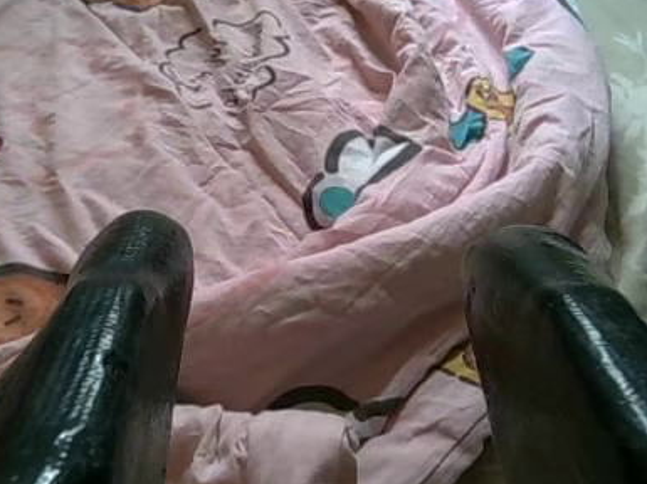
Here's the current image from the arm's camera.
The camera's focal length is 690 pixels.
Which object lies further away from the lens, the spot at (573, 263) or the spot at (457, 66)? spot at (457, 66)
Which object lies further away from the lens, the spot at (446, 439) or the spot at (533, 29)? spot at (533, 29)
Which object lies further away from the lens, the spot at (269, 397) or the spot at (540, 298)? spot at (269, 397)
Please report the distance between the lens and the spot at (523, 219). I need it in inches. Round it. 17
